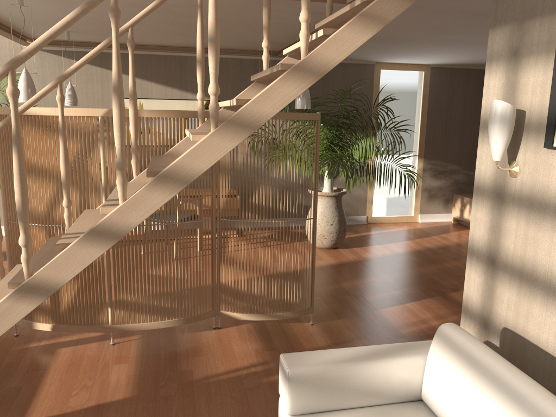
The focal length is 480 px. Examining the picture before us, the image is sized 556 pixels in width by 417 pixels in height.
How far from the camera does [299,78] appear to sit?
2.24 metres

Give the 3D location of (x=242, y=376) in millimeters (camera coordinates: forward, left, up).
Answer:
(3036, 221, -1060)

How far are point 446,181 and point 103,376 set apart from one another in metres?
6.11

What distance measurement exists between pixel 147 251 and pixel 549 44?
2.63m

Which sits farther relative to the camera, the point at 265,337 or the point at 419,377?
the point at 265,337

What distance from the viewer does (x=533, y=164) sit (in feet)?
7.00

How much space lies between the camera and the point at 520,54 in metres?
2.20

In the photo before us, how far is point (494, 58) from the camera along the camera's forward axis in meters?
2.37

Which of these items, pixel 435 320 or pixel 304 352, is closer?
pixel 304 352

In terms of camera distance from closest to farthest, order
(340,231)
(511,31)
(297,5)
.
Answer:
(511,31)
(297,5)
(340,231)

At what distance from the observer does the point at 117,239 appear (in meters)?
2.20

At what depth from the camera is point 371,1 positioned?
2.36 meters

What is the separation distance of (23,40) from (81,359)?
4.08 meters

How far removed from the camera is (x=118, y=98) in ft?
6.88

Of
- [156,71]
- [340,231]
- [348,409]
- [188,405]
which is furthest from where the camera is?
[156,71]

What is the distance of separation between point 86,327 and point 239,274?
113 cm

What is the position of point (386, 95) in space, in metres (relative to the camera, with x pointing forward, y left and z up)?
(7.14, -1.61, 1.68)

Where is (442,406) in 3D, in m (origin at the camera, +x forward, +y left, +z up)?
(1.97, -0.67, -0.81)

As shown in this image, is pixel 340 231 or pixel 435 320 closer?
pixel 435 320

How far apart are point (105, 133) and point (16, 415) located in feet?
14.5

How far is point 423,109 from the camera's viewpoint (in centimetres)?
729

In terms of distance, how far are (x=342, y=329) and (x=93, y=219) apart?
2.04 metres

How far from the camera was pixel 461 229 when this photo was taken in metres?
7.18
